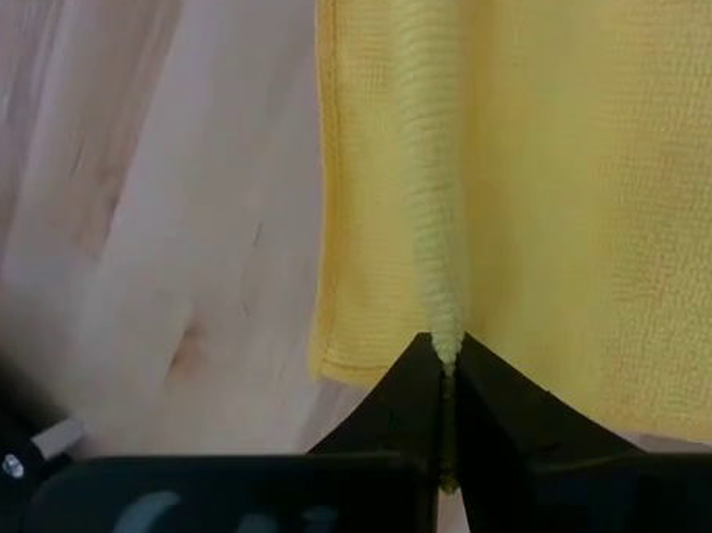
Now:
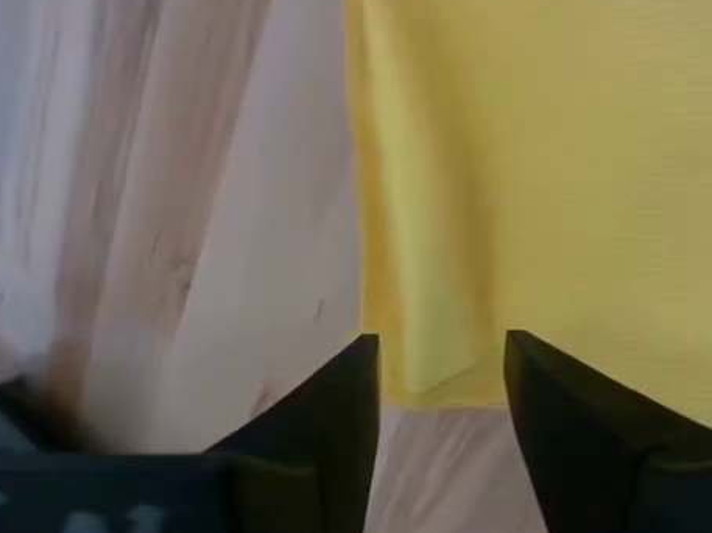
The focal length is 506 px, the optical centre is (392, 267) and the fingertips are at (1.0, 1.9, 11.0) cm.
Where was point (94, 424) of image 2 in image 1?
[4, 354]
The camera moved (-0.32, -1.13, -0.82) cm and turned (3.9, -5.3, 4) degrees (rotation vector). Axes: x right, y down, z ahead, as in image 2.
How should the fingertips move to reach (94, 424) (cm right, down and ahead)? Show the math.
Same point in image 1: (4, 354)
Lens distortion: small
Corrected for the turn = (4, 354) rotated by (-3.9, 5.3, -4) degrees = (76, 407)
Disparity in x = 76 - 94 = -18 px
Pixels from centre = 76 - 392 = -316 px
Depth = (focal length × move right - pixels from centre × move ahead) / disparity = (506 × (-0.32) - (-316) × (-0.82)) / (-18) = (-161.92 - 259.12) / (-18) = -421.04 / (-18) = 23.4 cm
Right of the camera ≈ -13.9 cm
Down from the camera ≈ 7.4 cm
From the fingertips = (right, down, depth) - fingertips = (-13.9, 7.4, 23.4) - (1.0, 1.9, 11.0) = (-14.9, 5.5, 12.4) cm
Between the fingers? no
